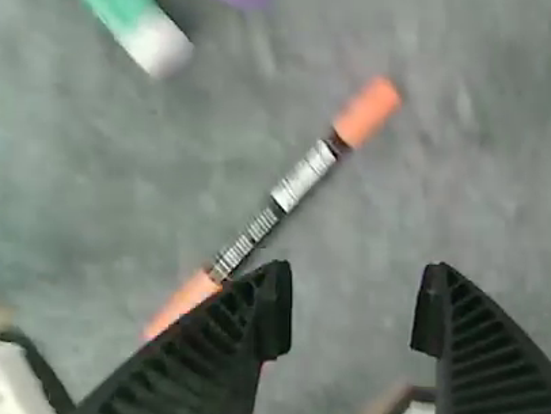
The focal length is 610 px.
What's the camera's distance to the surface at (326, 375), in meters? 0.240 meters
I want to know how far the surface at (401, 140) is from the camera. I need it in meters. 0.216 meters
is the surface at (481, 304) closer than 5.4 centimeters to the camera nope
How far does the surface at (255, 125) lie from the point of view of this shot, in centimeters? 22.7 centimeters
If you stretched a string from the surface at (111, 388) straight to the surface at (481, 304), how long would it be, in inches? 2.5 inches
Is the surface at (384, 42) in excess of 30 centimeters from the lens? nope
